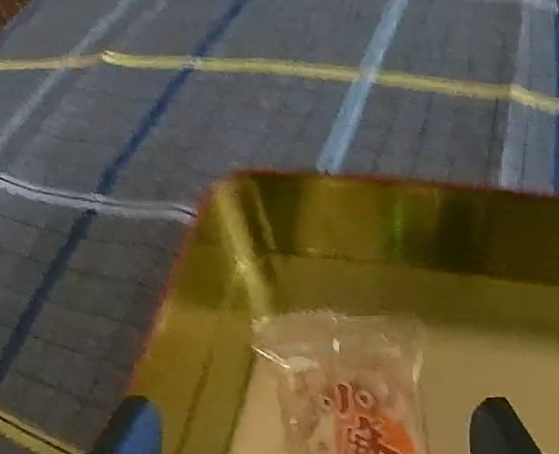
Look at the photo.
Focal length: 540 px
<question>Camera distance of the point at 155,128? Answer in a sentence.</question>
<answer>I'd say 27.6 cm.</answer>
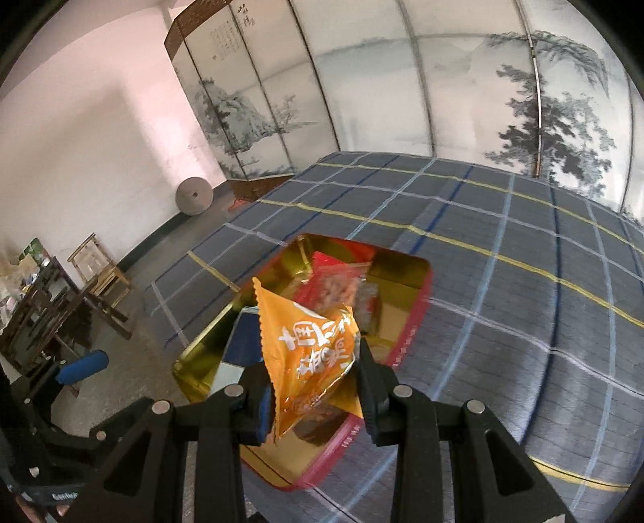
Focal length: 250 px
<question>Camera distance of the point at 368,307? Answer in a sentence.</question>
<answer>I'd say 23.2 cm.</answer>
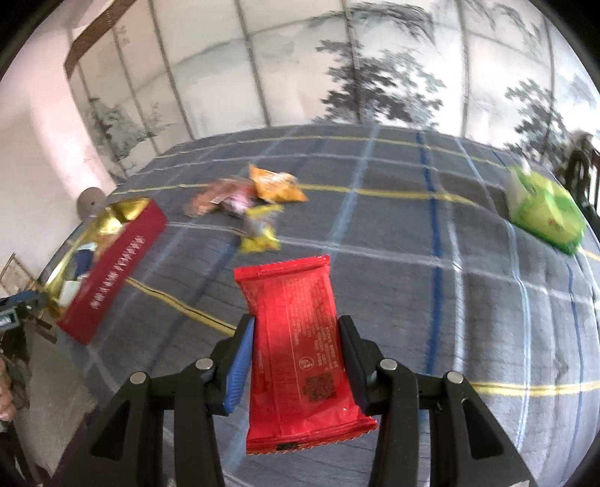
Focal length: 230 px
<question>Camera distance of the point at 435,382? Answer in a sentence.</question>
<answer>I'd say 6.6 cm.</answer>
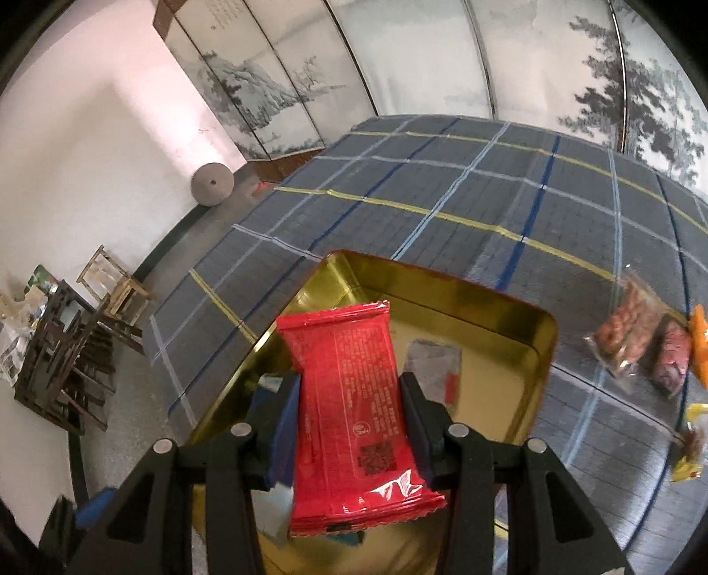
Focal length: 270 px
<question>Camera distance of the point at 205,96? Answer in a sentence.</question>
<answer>I'd say 135.0 cm.</answer>
